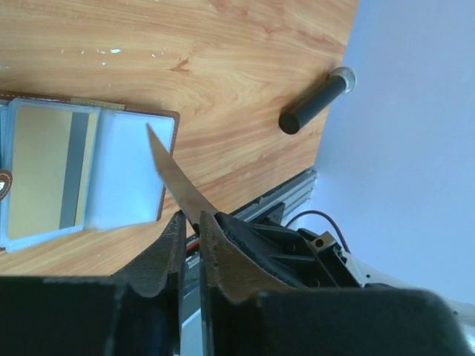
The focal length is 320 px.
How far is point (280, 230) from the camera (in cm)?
22.4
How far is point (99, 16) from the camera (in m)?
0.211
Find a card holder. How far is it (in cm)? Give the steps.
Location: (55, 178)
Opposite edges: (49, 240), (62, 96)
Apparent size = √((62 - 49)² + (240 - 96)²) = 145 px
Physical size ≈ 10.0 cm
Distance from the camera = focal length · physical size / apparent size = 320 · 10.0 / 145 = 22.1 cm
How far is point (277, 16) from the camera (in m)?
0.394
